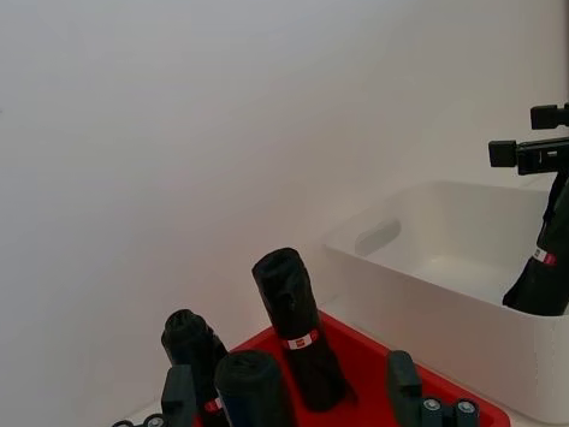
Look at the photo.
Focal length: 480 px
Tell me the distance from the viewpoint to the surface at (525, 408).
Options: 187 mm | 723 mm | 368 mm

368 mm

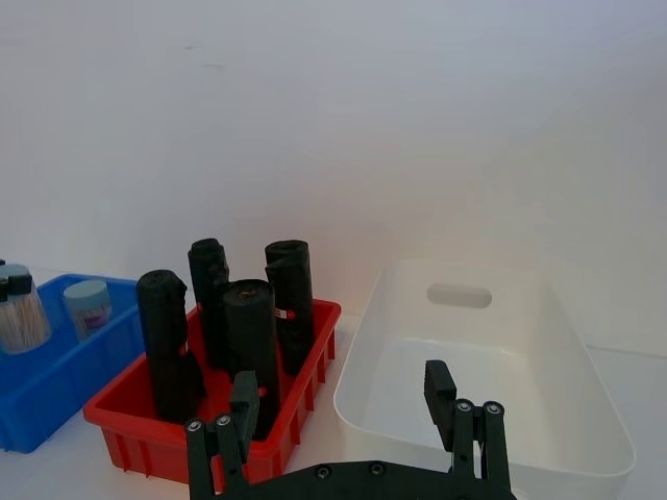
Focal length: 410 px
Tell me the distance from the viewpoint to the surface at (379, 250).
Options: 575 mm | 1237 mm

575 mm

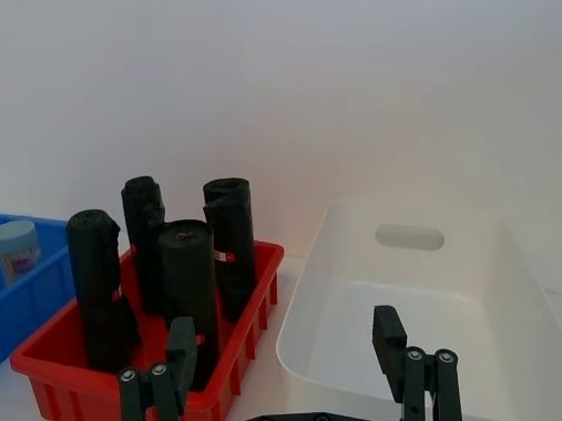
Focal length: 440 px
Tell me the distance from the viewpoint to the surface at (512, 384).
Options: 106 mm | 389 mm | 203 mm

389 mm

